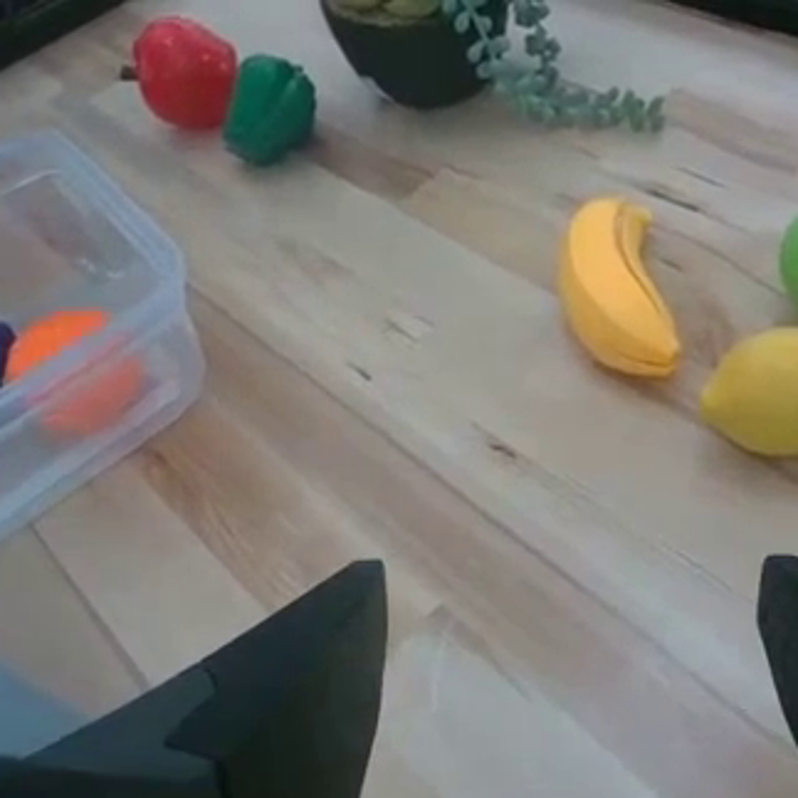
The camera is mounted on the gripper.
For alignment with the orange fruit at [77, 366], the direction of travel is left.
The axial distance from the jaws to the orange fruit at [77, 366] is 17.0 centimeters.
